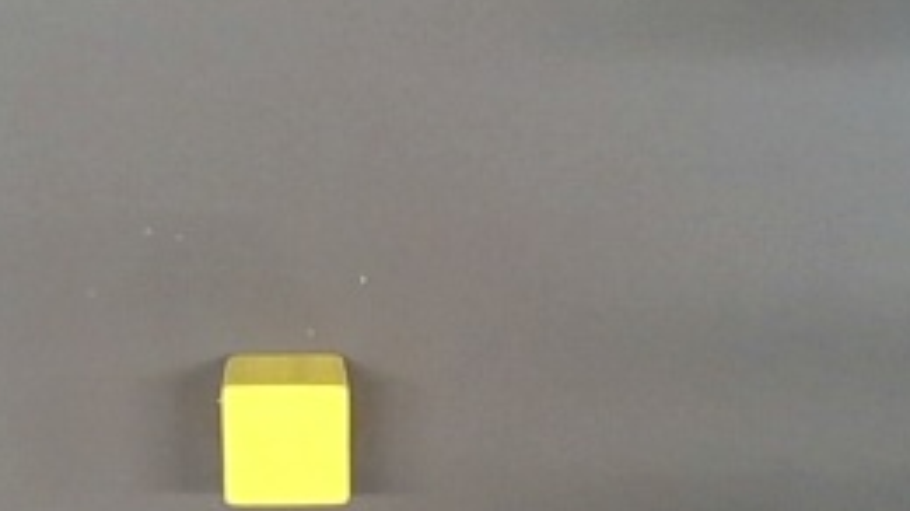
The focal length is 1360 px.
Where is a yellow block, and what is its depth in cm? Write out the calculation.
Pixel: (285, 407)
Edge pixels: (285, 355), (285, 505)
Size in the image = 505 - 355 = 150 px
Actual size ≈ 6.0 cm
Depth = focal length · actual size / size in the image = 1360 · 6.0 / 150 = 54.4 cm
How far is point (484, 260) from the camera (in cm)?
56.2
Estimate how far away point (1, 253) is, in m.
0.564
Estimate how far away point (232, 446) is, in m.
0.525
